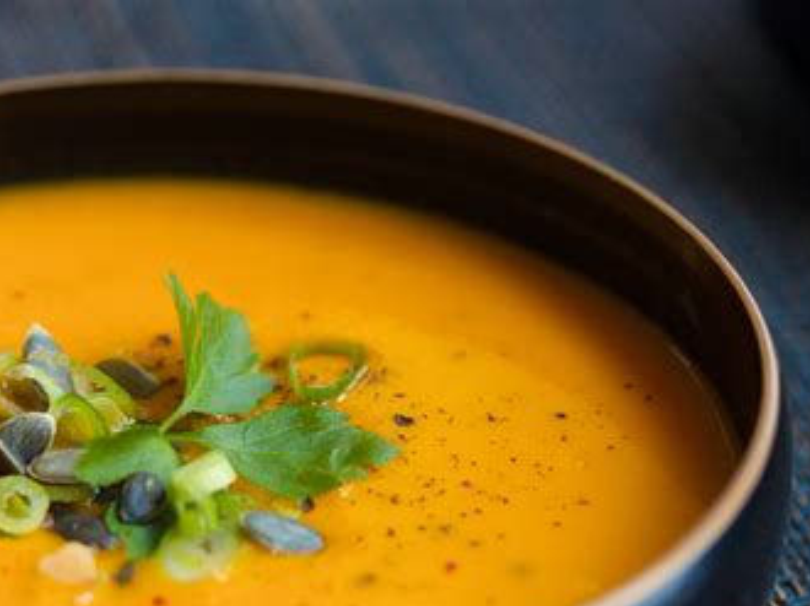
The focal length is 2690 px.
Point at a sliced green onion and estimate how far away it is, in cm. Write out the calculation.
Pixel: (332, 386)
Endpoints: (290, 379), (364, 361)
Span in pixels = sqrt((364 - 290)^2 + (379 - 361)^2) = 76 px
Real span: about 1.2 cm
Distance = focal length * real span / span in pixels = 2690 * 1.2 / 76 = 42.5 cm
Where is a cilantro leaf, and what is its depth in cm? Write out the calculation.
Pixel: (295, 450)
Endpoints: (173, 437), (393, 455)
Span in pixels = sqrt((393 - 173)^2 + (455 - 437)^2) = 221 px
Real span: about 3.3 cm
Distance = focal length * real span / span in pixels = 2690 * 3.3 / 221 = 40.2 cm
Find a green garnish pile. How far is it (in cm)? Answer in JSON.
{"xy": [155, 462], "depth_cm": 39.4}
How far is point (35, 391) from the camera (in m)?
0.423
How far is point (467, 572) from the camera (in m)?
0.387
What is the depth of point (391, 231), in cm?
49.0
